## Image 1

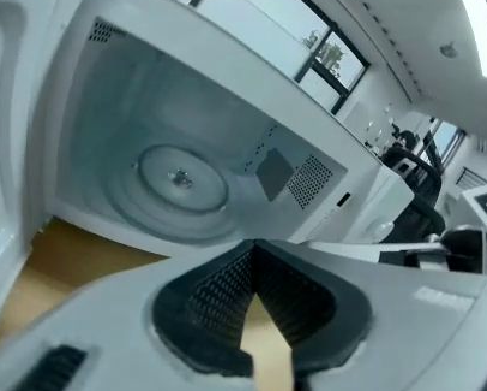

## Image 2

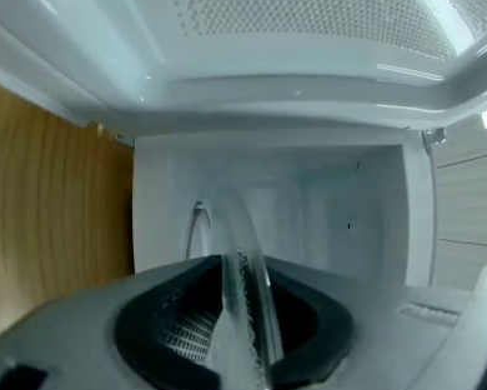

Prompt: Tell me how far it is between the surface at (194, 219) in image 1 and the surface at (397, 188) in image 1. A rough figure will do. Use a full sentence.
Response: The vector from the surface at (194, 219) in image 1 to the surface at (397, 188) in image 1 has a length of 281 mm.

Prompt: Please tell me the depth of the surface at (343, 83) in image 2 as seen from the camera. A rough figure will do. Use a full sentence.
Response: From the lens, the surface at (343, 83) in image 2 is about 61 mm away.

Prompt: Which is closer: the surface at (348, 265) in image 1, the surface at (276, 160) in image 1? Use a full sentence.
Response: When the surface at (348, 265) in image 1 and the surface at (276, 160) in image 1 are compared by distance to the camera, the closer is the surface at (348, 265) in image 1.

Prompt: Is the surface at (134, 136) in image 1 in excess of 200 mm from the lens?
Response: yes

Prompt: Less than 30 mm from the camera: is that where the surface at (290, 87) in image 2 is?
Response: no

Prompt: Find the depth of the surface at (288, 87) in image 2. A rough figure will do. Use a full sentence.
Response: The depth of the surface at (288, 87) in image 2 is 61 mm.

